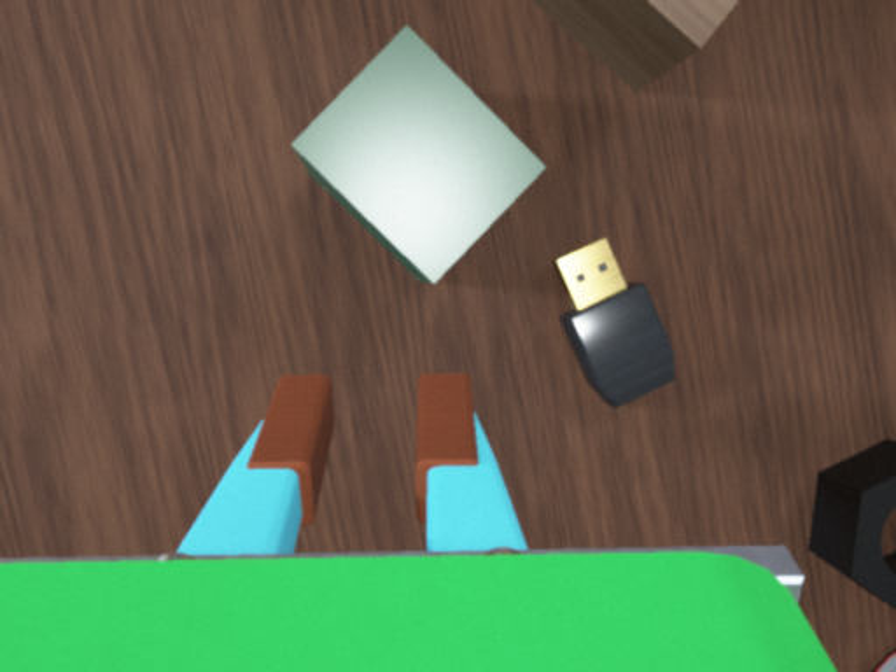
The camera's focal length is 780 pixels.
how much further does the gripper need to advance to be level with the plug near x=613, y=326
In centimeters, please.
3.3
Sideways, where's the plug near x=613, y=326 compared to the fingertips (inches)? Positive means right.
1.9
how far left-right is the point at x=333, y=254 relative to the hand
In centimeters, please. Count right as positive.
-1.1
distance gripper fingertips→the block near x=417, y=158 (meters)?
0.042
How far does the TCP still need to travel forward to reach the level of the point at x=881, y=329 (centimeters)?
4.6
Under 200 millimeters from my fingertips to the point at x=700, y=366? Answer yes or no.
Yes
